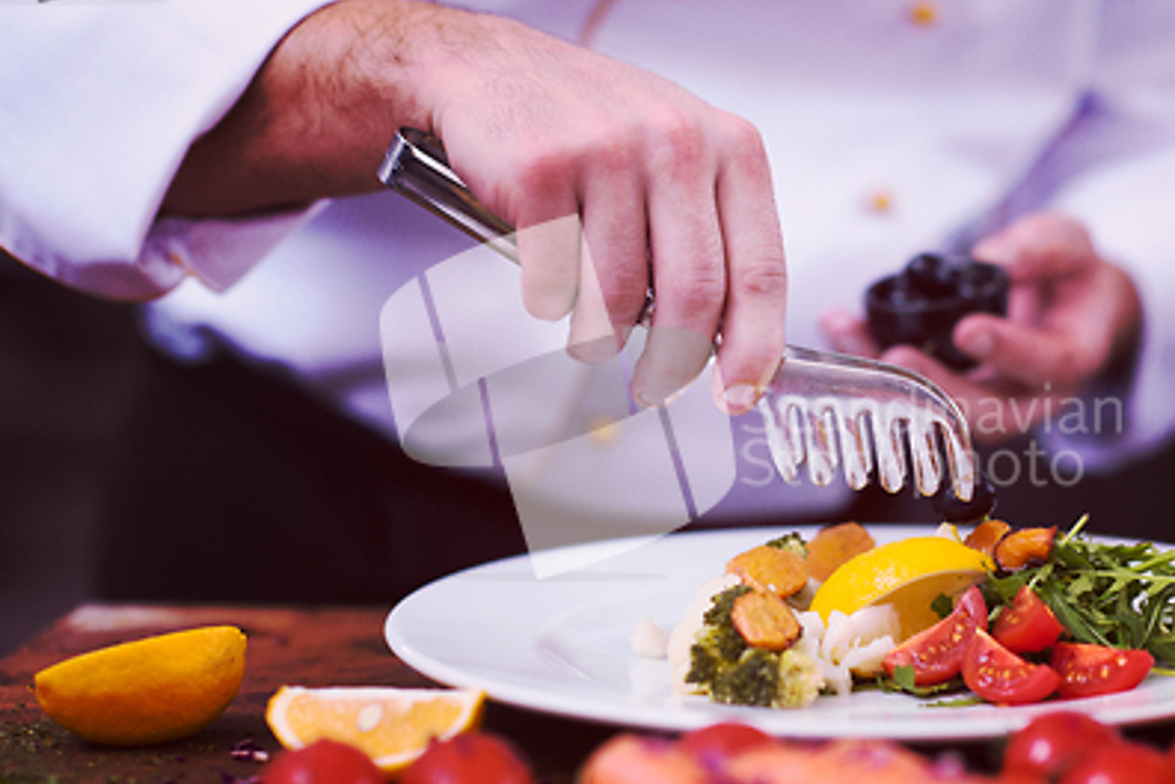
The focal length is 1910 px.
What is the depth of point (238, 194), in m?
0.807
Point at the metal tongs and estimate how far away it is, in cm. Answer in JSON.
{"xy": [799, 390], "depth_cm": 66.2}
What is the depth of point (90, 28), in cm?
75.4
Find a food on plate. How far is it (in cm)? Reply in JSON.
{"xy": [939, 616], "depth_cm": 66.6}
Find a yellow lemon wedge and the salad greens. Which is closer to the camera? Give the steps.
Yellow lemon wedge: at (372, 720), depth ≈ 57.2 cm
Salad greens: at (1120, 595), depth ≈ 67.8 cm
Depths: 57.2 < 67.8
Closer: yellow lemon wedge
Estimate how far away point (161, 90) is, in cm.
74.5
